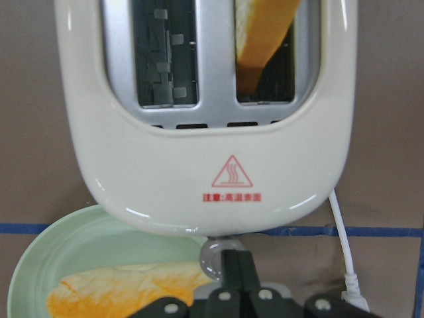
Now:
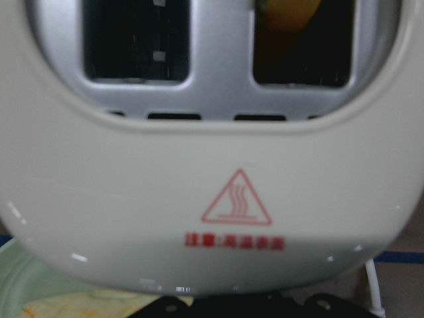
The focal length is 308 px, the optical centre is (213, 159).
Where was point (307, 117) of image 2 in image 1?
[270, 122]
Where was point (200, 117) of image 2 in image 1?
[207, 126]
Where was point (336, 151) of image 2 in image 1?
[288, 141]
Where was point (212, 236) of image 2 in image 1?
[219, 195]
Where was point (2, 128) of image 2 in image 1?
[93, 138]
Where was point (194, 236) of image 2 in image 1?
[208, 195]
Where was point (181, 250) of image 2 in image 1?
[200, 204]
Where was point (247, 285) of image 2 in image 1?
[241, 225]
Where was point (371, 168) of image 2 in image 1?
[309, 150]
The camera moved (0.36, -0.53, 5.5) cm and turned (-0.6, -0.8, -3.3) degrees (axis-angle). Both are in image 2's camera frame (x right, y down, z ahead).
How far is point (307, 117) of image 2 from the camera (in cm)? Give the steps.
Match in image 1: (270, 122)
Lens distortion: small
With the camera's turn undone = (270, 122) rotated by (0.6, 0.8, 3.3) degrees = (277, 122)
Parallax in x = 277 − 307 = -30 px
Pixels from centre = 277 − 213 = 64 px
Depth = (focal length × move right − pixels from centre × move ahead) ÷ parallax = (308 × 0.36 − 64 × 5.5) ÷ (-30) = (110.88 − 352) ÷ (-30) = -241.12 ÷ (-30) = 8.0 cm
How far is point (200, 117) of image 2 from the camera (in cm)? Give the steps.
Match in image 1: (207, 126)
Lens distortion: small
With the camera's turn undone = (207, 126) rotated by (0.6, 0.8, 3.3) degrees = (213, 123)
Parallax in x = 213 − 200 = 13 px
Pixels from centre = 213 − 213 = 0 px
Depth = (focal length × move right − pixels from centre × move ahead) ÷ parallax = (308 × 0.36 − 0 × 5.5) ÷ 13 = (110.88 − 0) ÷ 13 = 110.88 ÷ 13 = 8.5 cm
